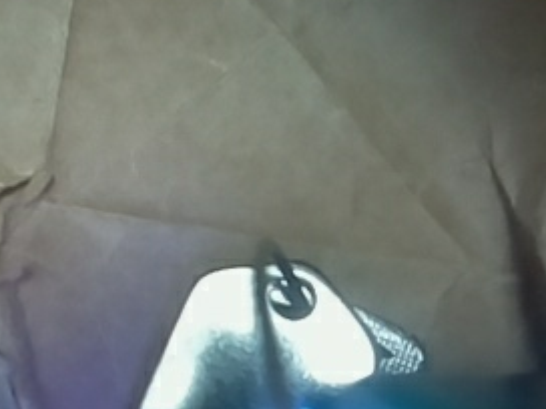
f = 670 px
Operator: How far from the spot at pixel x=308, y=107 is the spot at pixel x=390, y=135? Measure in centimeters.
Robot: 1.1 cm.
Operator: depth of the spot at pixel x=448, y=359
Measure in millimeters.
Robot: 90 mm.
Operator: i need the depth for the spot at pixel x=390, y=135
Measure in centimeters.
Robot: 9.0 cm.
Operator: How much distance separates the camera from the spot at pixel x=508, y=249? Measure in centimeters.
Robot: 9.2 cm.
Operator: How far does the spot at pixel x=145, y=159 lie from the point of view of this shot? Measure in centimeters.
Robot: 8.0 cm.
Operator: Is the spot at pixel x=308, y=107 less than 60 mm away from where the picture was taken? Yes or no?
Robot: No.
